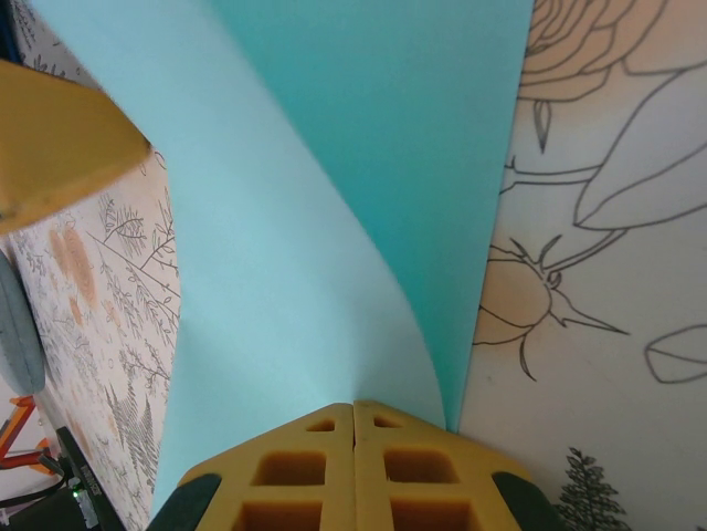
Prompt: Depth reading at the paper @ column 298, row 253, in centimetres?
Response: 8.7

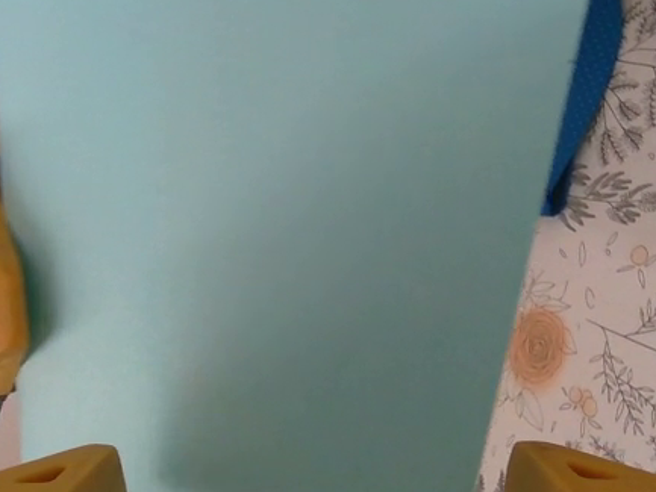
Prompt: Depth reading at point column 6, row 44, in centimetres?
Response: 10.1

